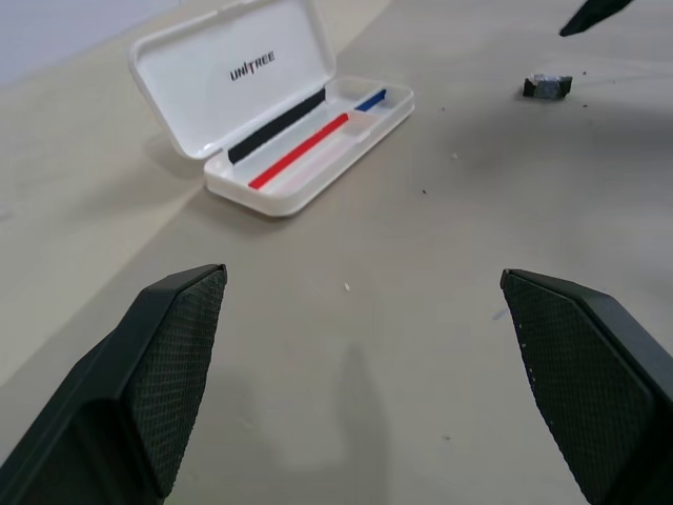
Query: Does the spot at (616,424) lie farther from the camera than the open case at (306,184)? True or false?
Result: False.
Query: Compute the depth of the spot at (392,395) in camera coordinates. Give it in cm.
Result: Roughly 19.1 centimetres.
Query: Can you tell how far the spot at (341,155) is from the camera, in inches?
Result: Roughly 11.7 inches.
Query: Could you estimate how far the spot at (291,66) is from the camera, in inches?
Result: Roughly 13.5 inches.
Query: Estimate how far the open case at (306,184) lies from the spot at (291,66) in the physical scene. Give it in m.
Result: Roughly 0.127 metres.
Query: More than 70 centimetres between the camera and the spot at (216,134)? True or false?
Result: False.
